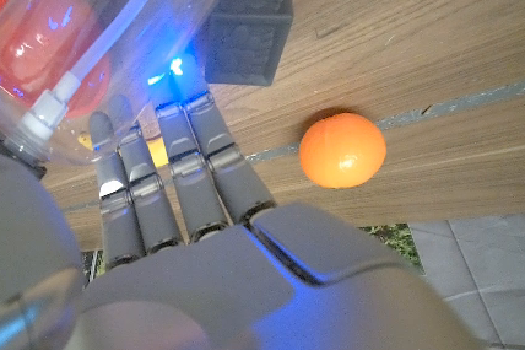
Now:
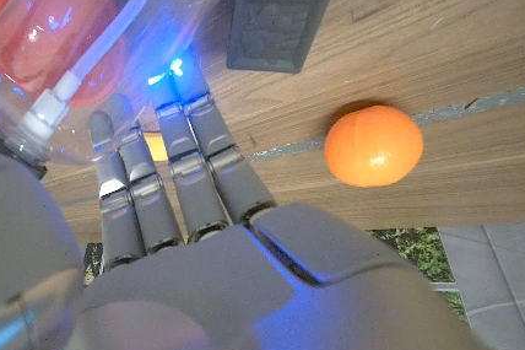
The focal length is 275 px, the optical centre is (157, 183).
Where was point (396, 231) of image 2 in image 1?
[372, 228]
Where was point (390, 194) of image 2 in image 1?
[363, 194]
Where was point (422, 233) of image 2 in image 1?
[395, 230]
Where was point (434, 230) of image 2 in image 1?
[405, 226]
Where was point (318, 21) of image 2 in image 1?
[283, 40]
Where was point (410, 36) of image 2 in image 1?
[368, 51]
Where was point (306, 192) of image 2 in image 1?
[286, 194]
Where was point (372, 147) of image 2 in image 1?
[341, 151]
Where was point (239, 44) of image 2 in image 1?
[215, 61]
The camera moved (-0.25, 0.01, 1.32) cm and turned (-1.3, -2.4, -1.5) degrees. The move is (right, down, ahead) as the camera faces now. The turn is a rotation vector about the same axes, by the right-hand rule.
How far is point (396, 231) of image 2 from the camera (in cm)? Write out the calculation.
In image 1: (372, 228)
Lens distortion: small
Corrected for the turn = (372, 228) rotated by (1.3, 2.4, 1.5) degrees = (389, 229)
Disparity in x = 389 − 396 = -7 px, too small to triangulate
Depth ≈ 46.0 cm
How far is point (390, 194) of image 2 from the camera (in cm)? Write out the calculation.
In image 1: (363, 194)
Lens distortion: small
Corrected for the turn = (363, 194) rotated by (1.3, 2.4, 1.5) degrees = (381, 194)
Disparity in x = 381 − 390 = -9 px, too small to triangulate
Depth ≈ 38.7 cm
